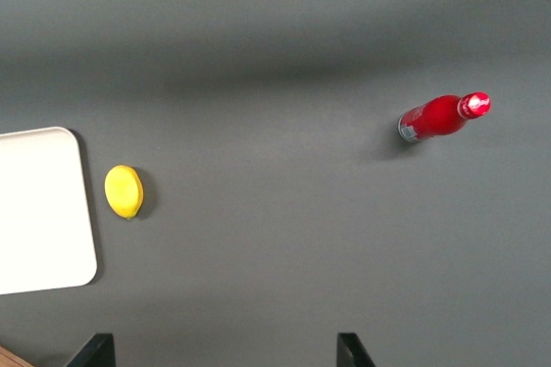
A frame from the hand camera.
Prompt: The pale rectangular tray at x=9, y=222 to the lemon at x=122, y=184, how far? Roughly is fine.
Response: 22 cm

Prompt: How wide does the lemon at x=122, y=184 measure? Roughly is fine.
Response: 6 cm

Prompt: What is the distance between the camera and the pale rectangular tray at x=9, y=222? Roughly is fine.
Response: 65 cm

